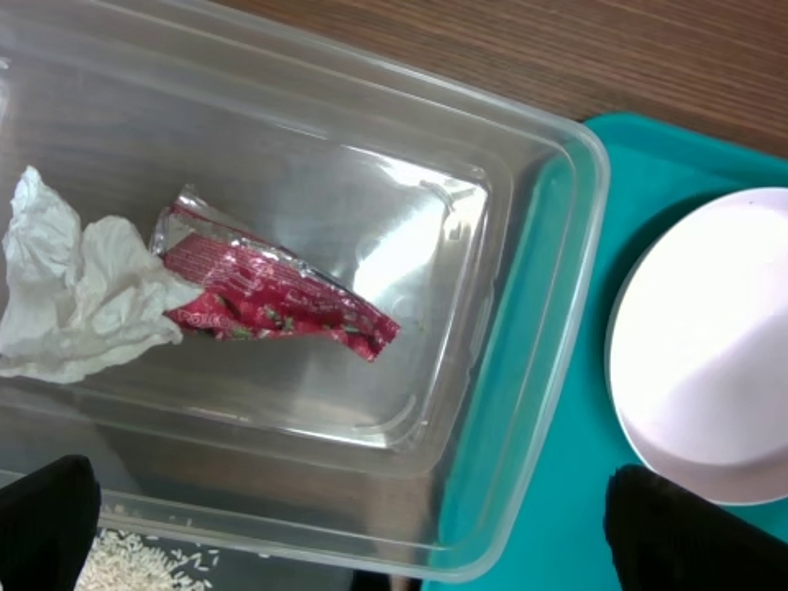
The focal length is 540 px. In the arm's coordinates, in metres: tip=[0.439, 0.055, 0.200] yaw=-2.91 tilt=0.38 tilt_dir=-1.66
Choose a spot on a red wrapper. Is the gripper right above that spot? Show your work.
Red wrapper: at (271, 297)
Where the gripper would land: (308, 333)
Gap right in the image ~ -0.018 m
Gap up in the image ~ 0.018 m
Image right, in the arm's axes = (cos(yaw), sin(yaw)) = (cos(-2.91), sin(-2.91)) = (-0.973, -0.230)
Image up, in the arm's axes = (-sin(yaw), cos(yaw)) = (0.230, -0.973)
Move = gap right * image right + gap up * image up = -0.018 * (-0.973, -0.230) + 0.018 * (0.230, -0.973) = (0.022, -0.013) m
Goal = tip + move = (0.439, 0.055) + (0.022, -0.013) = (0.461, 0.042) m
Length of the move = sqrt(0.022**2 + (-0.013)**2) = 0.026 m
Lined up (within 0.02 m)? 0.026 >= 0.02, so no
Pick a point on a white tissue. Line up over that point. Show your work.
White tissue: at (96, 289)
Where the gripper would land: (308, 333)
Gap right in the image ~ -0.096 m
Gap up in the image ~ 0.023 m
Image right, in the arm's axes = (cos(yaw), sin(yaw)) = (cos(-2.91), sin(-2.91)) = (-0.973, -0.230)
Image up, in the arm's axes = (-sin(yaw), cos(yaw)) = (0.230, -0.973)
Move = gap right * image right + gap up * image up = -0.096 * (-0.973, -0.230) + 0.023 * (0.230, -0.973) = (0.099, 0.000) m
Goal = tip + move = (0.439, 0.055) + (0.099, 0.000) = (0.538, 0.055) m
Length of the move = sqrt(0.099**2 + 0.000**2) = 0.099 m
Lined up before moving (within 0.02 m)? 0.099 >= 0.02, so no
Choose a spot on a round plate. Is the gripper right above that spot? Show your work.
Round plate: at (744, 325)
Where the gripper would land: (308, 333)
Gap right in the image ~ 0.262 m
Gap up in the image ~ -0.003 m
Image right, in the arm's axes = (cos(yaw), sin(yaw)) = (cos(-2.91), sin(-2.91)) = (-0.973, -0.230)
Image up, in the arm's axes = (-sin(yaw), cos(yaw)) = (0.230, -0.973)
Move = gap right * image right + gap up * image up = 0.262 * (-0.973, -0.230) + (-0.003) * (0.230, -0.973) = (-0.256, -0.057) m
Goal = tip + move = (0.439, 0.055) + (-0.256, -0.057) = (0.183, -0.002) m
Length of the move = sqrt((-0.256)**2 + (-0.057)**2) = 0.262 m
Lined up (within 0.02 m)? 0.262 >= 0.02, so no
